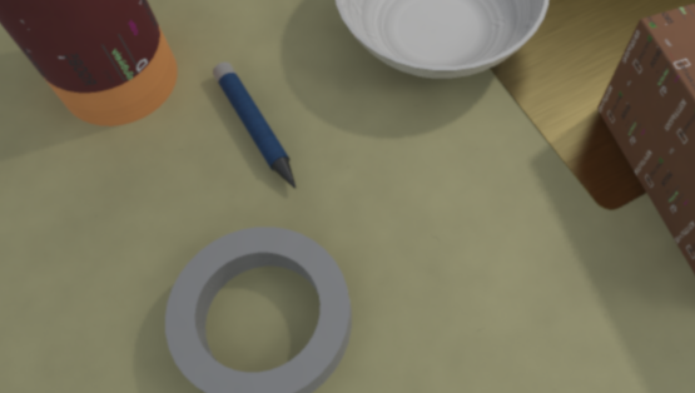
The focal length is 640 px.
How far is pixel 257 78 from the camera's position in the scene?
1.649 ft

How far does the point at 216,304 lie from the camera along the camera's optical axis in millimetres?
420

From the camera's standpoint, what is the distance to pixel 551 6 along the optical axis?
51.6cm

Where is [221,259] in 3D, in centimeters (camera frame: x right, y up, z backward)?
(-7.9, -4.0, -40.8)

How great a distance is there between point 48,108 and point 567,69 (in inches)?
15.52

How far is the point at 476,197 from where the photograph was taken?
1.452ft

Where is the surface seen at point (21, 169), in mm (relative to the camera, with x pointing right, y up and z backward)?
(-232, 18, -478)

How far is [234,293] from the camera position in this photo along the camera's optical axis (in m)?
0.422

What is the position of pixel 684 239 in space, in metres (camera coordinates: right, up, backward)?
(0.221, -0.028, -0.403)

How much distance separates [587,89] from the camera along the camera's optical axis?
1.564ft

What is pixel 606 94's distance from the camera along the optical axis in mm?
449

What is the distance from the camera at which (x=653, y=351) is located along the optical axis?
0.384 meters

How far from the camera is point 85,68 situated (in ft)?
1.421
